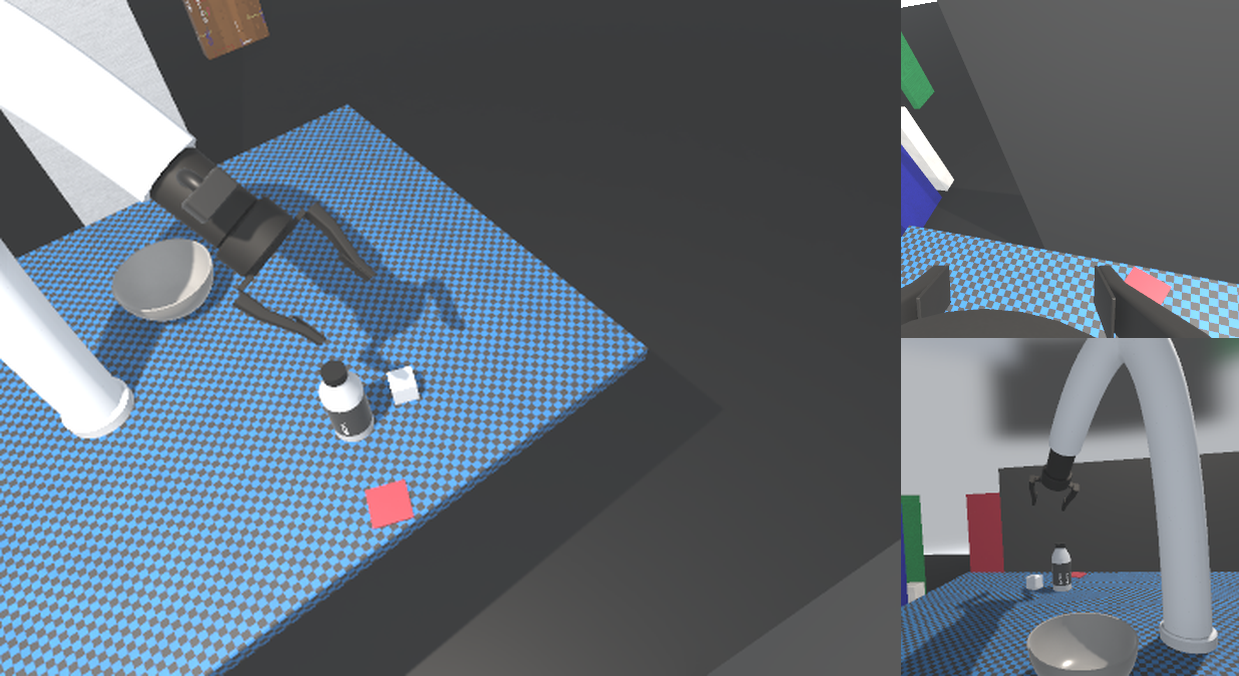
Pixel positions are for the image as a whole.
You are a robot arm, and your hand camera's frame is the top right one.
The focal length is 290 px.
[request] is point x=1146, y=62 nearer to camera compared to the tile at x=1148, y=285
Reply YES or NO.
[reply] NO
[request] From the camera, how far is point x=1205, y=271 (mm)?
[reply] Point x=1205, y=271 sits about 1023 mm away.
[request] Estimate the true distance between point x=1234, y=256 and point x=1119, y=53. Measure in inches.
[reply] Estimated: 28.3 in.
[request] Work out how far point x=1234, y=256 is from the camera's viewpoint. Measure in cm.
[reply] Close to 91.8 cm.
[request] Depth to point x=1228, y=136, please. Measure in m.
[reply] The camera is 0.633 m from point x=1228, y=136.
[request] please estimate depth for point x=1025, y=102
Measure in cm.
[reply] 69.3 cm, roughly.
